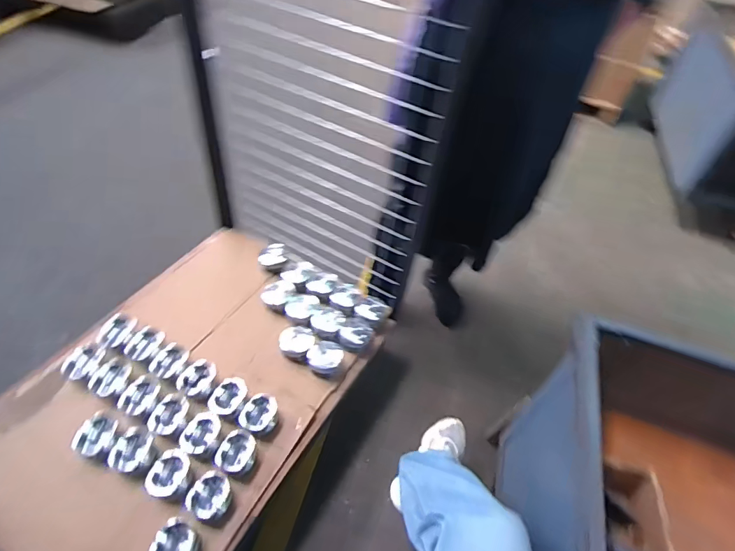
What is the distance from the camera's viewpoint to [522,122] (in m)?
1.034

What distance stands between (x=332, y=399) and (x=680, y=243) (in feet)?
5.460

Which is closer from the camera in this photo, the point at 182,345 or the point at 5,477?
the point at 5,477

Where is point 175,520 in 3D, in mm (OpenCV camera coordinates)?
(-385, 492, 886)

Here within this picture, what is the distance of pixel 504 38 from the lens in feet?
2.969

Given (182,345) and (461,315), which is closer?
(182,345)

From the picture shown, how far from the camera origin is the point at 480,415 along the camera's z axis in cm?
138.1

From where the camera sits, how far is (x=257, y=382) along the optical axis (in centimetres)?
114.5

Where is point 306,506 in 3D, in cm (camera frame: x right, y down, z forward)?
(-15.6, 59.1, 112.8)

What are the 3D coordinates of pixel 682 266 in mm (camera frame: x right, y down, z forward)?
(1264, -38, 1775)

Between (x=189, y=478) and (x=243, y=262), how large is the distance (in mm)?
690

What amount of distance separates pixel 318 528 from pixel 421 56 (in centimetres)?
112.6

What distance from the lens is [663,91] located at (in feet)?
7.448

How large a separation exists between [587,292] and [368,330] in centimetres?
95.2

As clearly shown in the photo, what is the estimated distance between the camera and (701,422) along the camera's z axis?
33.17 inches

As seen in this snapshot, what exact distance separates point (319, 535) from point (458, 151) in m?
1.001

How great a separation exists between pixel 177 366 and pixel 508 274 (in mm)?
1107

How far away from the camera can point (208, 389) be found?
1.078m

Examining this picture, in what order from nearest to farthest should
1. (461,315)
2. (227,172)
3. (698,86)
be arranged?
(227,172)
(461,315)
(698,86)

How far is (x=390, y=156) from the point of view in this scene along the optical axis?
116.0 centimetres

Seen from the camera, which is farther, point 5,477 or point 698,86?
point 698,86

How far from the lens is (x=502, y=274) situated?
1.554 metres

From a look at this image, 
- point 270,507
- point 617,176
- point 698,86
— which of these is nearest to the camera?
point 270,507
